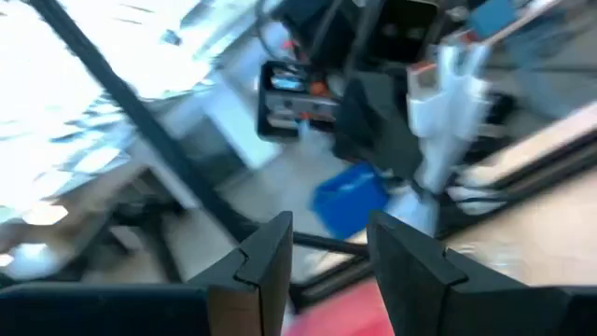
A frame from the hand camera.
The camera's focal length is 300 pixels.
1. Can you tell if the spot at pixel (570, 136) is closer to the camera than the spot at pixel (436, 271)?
no
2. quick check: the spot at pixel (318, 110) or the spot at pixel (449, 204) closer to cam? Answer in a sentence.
The spot at pixel (318, 110) sits closer.
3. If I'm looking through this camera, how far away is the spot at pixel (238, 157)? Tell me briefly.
516.6 cm.
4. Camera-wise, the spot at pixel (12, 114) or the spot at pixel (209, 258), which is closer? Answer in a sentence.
The spot at pixel (12, 114) sits closer.
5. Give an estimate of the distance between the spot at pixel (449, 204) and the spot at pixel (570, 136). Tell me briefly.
Around 27.4 cm.
